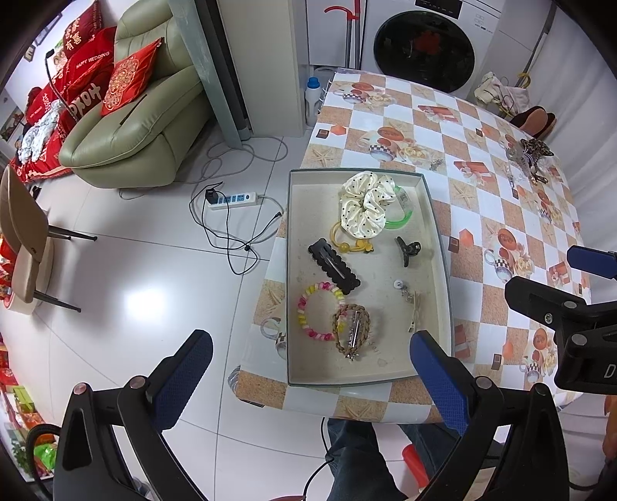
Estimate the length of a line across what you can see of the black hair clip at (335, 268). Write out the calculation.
Physical span ~ 7.9 cm
Edges: (314, 243), (353, 289)
Span in the image = sqrt((353 - 314)**2 + (289 - 243)**2) = 60 px
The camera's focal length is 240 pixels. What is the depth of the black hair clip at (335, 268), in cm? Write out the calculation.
Depth = focal length * physical span / span in the image = 240 * 7.9 / 60 = 31.6 cm
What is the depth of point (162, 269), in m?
0.931
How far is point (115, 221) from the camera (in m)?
1.020
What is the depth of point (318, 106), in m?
1.003
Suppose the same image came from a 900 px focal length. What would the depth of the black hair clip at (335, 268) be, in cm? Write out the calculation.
Depth = focal length * physical span / span in the image = 900 * 7.9 / 60 = 118.5 cm
